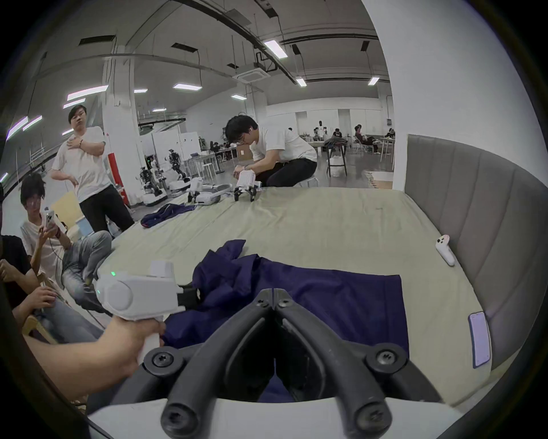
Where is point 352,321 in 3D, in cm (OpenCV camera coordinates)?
(17.0, 22.0, 27.8)

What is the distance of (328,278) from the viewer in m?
0.39

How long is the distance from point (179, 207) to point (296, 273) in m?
1.02

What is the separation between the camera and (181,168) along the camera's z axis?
3949 mm

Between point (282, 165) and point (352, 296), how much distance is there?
3.776ft

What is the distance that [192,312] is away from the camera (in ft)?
1.09

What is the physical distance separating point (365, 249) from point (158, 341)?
589 millimetres

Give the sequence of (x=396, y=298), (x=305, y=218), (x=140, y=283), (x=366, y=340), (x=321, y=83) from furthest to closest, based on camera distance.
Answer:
(x=321, y=83) > (x=305, y=218) > (x=396, y=298) > (x=366, y=340) > (x=140, y=283)

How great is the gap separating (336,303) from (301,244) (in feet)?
0.86

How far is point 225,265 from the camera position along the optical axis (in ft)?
1.38

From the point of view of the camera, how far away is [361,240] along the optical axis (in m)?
0.52

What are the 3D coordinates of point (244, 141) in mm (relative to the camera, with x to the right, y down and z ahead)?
(-225, -600, 1136)

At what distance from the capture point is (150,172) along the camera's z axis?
311.8 cm

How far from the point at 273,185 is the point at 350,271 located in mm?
946

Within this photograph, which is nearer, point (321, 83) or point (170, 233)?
point (170, 233)

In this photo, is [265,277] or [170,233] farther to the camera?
[170,233]

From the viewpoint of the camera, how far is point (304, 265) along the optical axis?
0.47 m

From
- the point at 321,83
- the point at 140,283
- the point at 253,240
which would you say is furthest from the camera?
the point at 321,83

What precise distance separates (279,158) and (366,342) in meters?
1.24

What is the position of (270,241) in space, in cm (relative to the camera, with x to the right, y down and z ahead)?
(-1.3, 8.2, 59.7)

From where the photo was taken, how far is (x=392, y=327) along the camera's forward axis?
23.6cm

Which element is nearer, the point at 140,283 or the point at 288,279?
the point at 140,283

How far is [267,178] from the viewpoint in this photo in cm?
127.7
